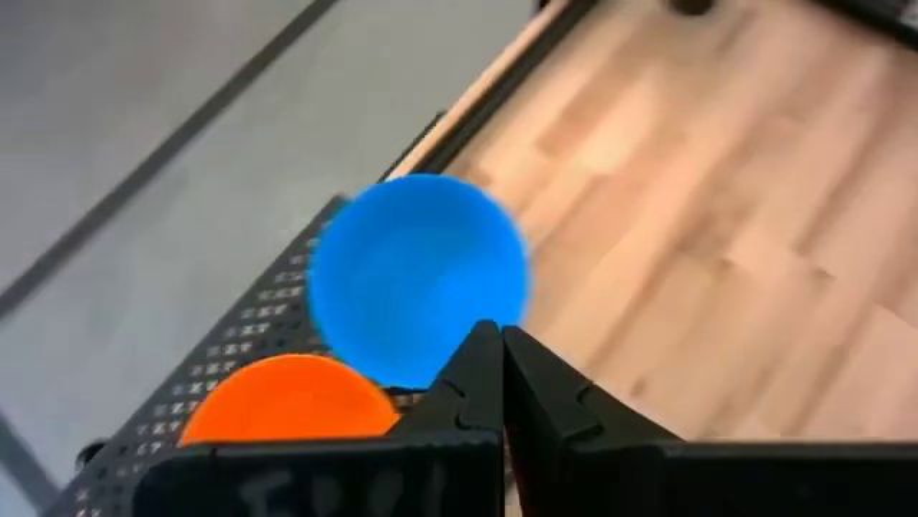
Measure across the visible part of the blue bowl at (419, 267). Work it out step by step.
True size ≈ 12.1 cm
Edge pixels: (324, 339), (503, 213)
Size in pixels = √((503 - 324)² + (339 - 213)²) = 219 px
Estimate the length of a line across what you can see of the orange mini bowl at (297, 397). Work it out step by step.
True size ≈ 9.6 cm
Edge pixels: (202, 402), (384, 393)
Size in pixels = √((384 - 202)² + (402 - 393)²) = 182 px
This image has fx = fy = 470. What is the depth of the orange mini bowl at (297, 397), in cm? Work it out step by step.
Depth = focal length · true size / size in pixels = 470 · 9.6 / 182 = 24.8 cm
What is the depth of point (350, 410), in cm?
25.3
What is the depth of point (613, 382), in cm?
41.5
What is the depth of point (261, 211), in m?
1.423
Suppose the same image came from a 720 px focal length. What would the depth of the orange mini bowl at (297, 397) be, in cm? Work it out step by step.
Depth = focal length · true size / size in pixels = 720 · 9.6 / 182 = 38.0 cm
